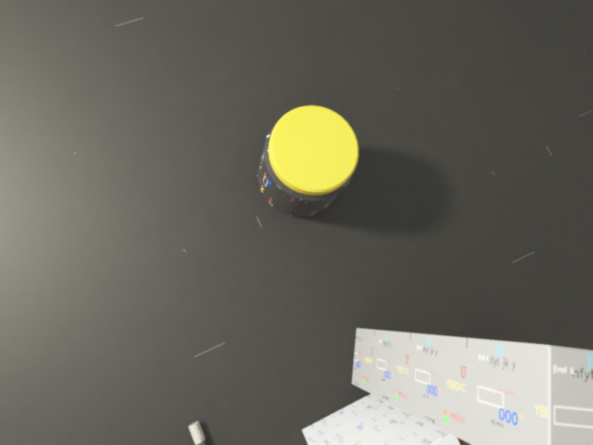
From the lens, point (x=456, y=125) is about 0.57 meters away.
The depth of point (x=312, y=161) is 0.43 meters.
The depth of the jar at pixel (x=307, y=160) minus the depth of point (x=508, y=420) comes out to 0.20 meters.
The vector from the jar at pixel (x=307, y=160) to point (x=161, y=371) has a length of 0.25 meters.
In the real scene, point (x=312, y=161) and point (x=508, y=420) are separated by 0.27 meters, point to point.
The depth gap between point (x=565, y=351) and the farther point (x=106, y=144) is 0.29 meters.
